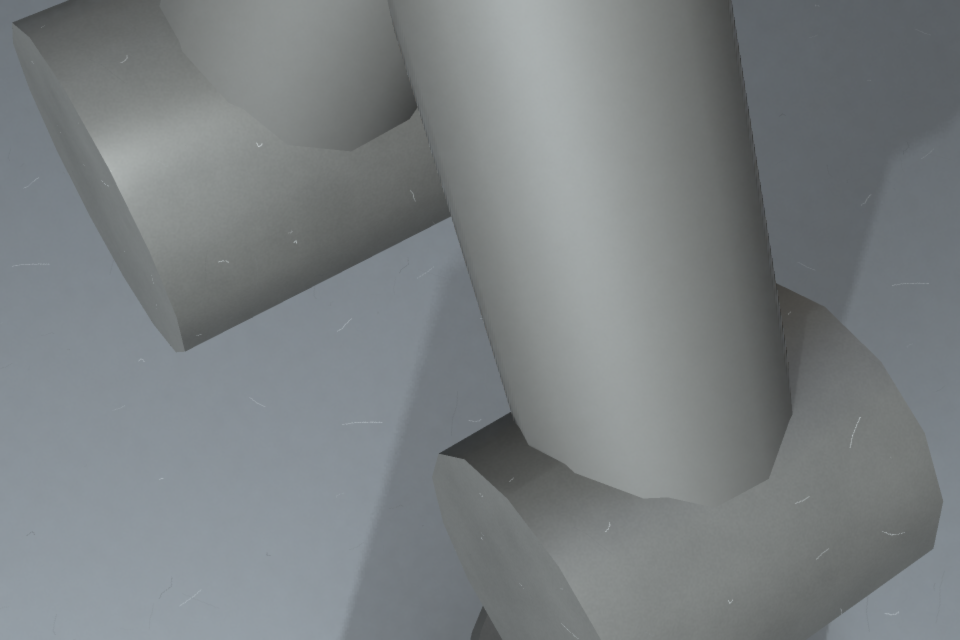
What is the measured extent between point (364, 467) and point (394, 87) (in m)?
0.313

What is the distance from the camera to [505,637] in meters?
0.424

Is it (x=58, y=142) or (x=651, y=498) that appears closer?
(x=651, y=498)

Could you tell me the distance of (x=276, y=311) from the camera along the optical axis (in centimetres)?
67.2

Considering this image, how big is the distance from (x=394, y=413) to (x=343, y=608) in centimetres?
10.7

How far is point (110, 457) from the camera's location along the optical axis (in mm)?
620

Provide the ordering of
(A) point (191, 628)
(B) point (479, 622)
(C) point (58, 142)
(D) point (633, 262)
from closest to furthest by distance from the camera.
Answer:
(D) point (633, 262), (C) point (58, 142), (B) point (479, 622), (A) point (191, 628)

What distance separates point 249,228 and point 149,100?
0.043 metres

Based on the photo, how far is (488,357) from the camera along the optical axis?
2.143 feet

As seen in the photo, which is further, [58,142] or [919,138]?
[919,138]

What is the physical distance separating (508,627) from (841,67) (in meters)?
0.499

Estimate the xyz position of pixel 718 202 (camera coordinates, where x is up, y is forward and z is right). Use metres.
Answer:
(0.029, 0.305, 0.059)

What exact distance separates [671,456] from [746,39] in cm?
52.2

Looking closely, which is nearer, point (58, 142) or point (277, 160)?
point (277, 160)

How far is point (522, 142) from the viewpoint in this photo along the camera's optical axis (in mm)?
290

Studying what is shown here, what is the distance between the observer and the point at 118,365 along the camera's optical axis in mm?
653

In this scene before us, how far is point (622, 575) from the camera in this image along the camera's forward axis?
334 millimetres

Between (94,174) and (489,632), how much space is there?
270 mm

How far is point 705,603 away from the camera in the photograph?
0.341 m

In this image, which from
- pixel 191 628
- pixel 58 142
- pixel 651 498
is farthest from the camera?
pixel 191 628

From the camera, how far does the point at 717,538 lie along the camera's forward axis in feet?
1.126

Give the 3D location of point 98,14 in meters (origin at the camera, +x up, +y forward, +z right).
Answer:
(0.084, 0.343, -0.105)

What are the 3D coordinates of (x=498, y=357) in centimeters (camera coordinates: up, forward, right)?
(-1.1, 35.4, 0.5)
